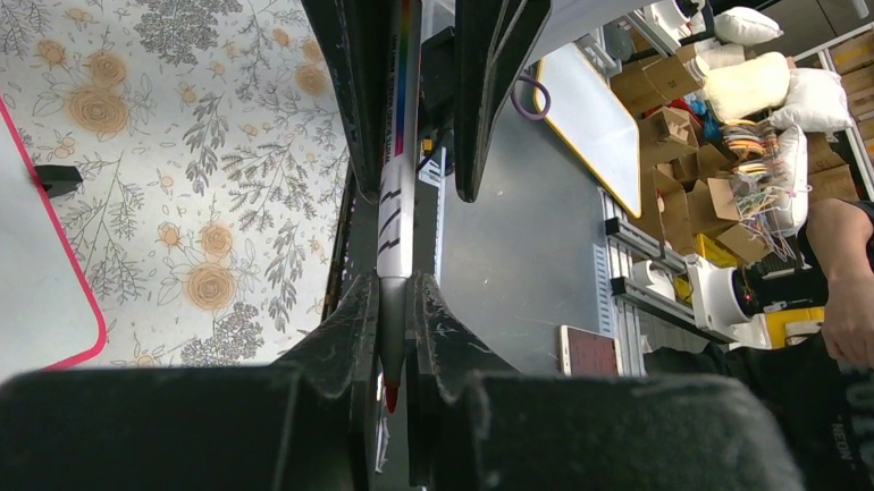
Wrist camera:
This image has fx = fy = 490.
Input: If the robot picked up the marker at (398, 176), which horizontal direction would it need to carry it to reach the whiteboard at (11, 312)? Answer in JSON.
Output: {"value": "left"}
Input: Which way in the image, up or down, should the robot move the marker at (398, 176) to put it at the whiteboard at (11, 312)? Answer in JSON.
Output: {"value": "down"}
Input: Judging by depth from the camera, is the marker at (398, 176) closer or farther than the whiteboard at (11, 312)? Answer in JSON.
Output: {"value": "closer"}
